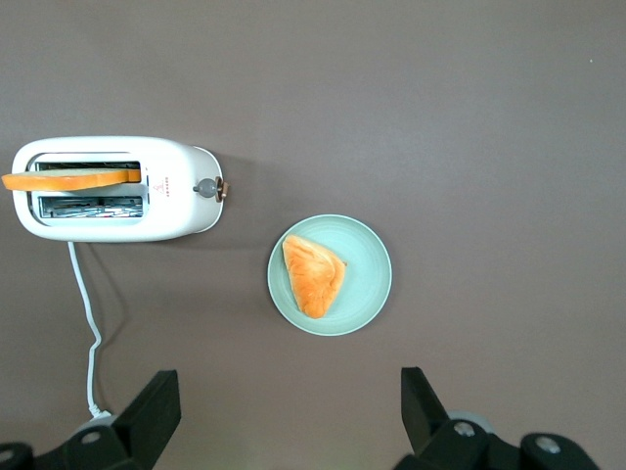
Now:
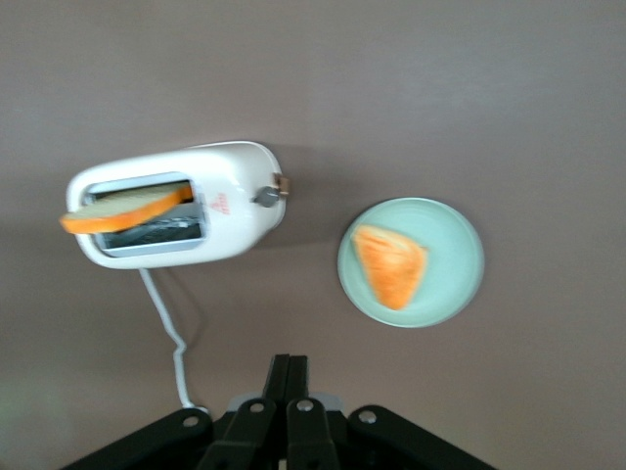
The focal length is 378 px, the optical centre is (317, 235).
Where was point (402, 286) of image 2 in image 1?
[321, 294]
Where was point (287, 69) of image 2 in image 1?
[242, 90]
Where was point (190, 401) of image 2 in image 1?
[96, 405]
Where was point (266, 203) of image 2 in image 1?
[206, 193]
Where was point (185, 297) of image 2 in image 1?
[110, 289]
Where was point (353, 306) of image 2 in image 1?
[275, 313]
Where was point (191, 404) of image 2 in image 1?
[96, 409]
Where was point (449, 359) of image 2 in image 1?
[358, 372]
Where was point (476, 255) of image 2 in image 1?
[388, 273]
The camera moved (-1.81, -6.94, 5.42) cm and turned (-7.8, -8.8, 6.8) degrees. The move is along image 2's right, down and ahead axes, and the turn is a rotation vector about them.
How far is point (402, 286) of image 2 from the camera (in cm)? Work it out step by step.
In image 1: (321, 294)
Lens distortion: small
Corrected for the turn = (321, 294) rotated by (7.8, 8.8, -6.8) degrees = (383, 238)
Shift in y = 238 − 286 = -48 px
Pixels from centre = 238 − 235 = 3 px
Depth = (focal length × move down − pixels from centre × move ahead) / shift = (378 × (-6.94) − 3 × 5.42) / (-48) = (-2623.32 − 16.26) / (-48) = -2639.58 / (-48) = 55.0 cm
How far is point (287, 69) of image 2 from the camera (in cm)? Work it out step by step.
In image 1: (242, 90)
Lens distortion: small
Corrected for the turn = (242, 90) rotated by (7.8, 8.8, -6.8) degrees = (278, 39)
Shift in y = 39 − 69 = -30 px
Pixels from centre = 39 − 235 = -196 px
Depth = (focal length × move down − pixels from centre × move ahead) / shift = (378 × (-6.94) − (-196) × 5.42) / (-30) = (-2623.32 − (-1062.32)) / (-30) = -1561 / (-30) = 52.0 cm
